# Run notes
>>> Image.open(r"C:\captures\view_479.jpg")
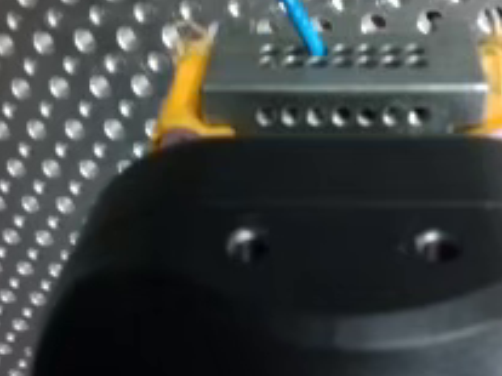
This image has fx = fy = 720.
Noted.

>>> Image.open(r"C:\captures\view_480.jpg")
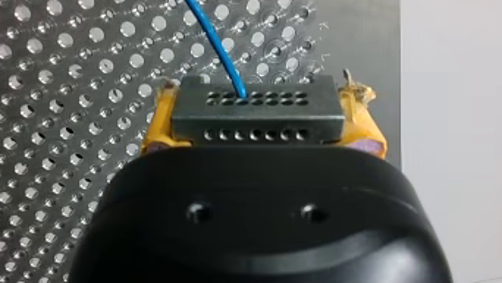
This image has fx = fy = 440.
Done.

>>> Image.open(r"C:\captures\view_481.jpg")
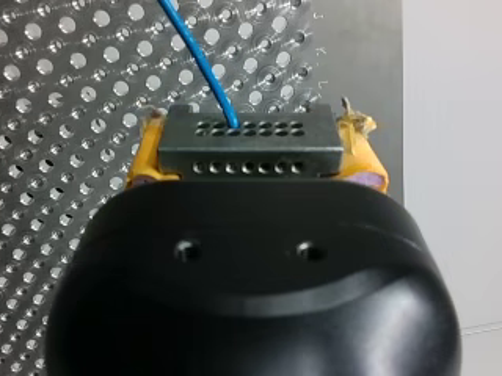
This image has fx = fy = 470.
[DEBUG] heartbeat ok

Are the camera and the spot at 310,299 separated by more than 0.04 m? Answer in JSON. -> {"estimate": true}
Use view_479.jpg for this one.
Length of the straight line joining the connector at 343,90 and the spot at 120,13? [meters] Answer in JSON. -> {"estimate_m": 0.19}
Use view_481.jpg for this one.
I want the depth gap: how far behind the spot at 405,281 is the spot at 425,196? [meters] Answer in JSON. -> {"estimate_m": 0.47}
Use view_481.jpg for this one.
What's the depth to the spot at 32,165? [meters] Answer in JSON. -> {"estimate_m": 0.30}
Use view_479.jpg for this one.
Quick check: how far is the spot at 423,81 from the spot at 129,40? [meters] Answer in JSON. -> {"estimate_m": 0.20}
